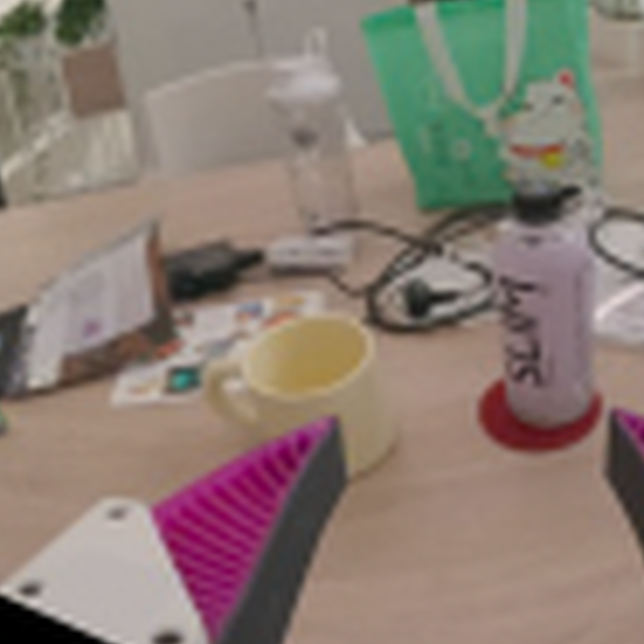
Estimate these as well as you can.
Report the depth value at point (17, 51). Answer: 113.4 in
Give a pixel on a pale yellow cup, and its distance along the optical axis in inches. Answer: (308, 356), 17.6 in
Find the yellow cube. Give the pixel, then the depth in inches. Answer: This image doesn't seem to have a yellow cube in it.
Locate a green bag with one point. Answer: (474, 86)
